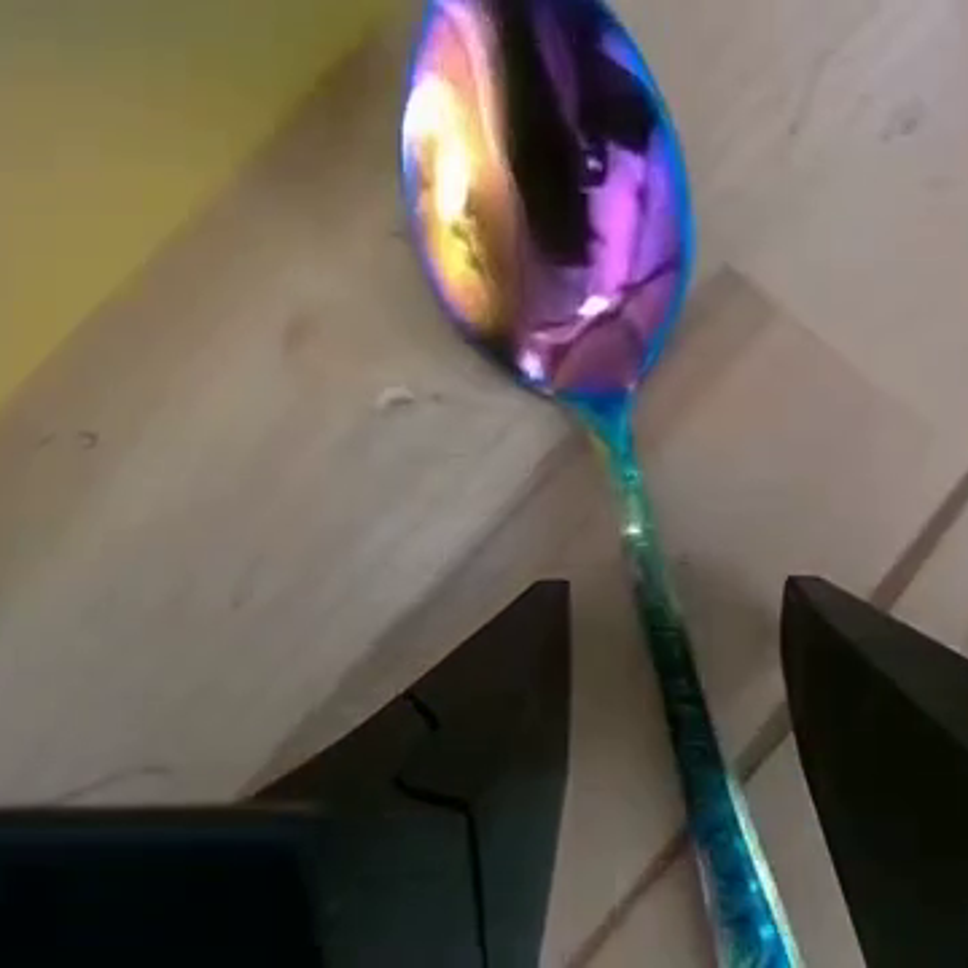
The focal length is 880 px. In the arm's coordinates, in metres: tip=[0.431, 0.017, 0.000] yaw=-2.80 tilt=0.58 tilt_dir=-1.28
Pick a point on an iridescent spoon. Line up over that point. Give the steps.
Iridescent spoon: at (541, 149)
Going straight down, the gripper lands at: (690, 631)
Gap right in the image ≈ -0.019 m
Gap up in the image ≈ 0.054 m
Image right, in the arm's axes = (cos(yaw), sin(yaw)) = (cos(-2.80), sin(-2.80)) = (-0.942, -0.335)
Image up, in the arm's axes = (-sin(yaw), cos(yaw)) = (0.335, -0.942)
Move = gap right × image right + gap up × image up = -0.019 × (-0.942, -0.335) + 0.054 × (0.335, -0.942) = (0.036, -0.045) m
Target = tip + move = (0.431, 0.017) + (0.036, -0.045) = (0.467, -0.028) m
Length of the move = √(0.036² + (-0.045)²) = 0.058 m
Lined up already (within 0.02 m)? 0.058 ≥ 0.02, so no
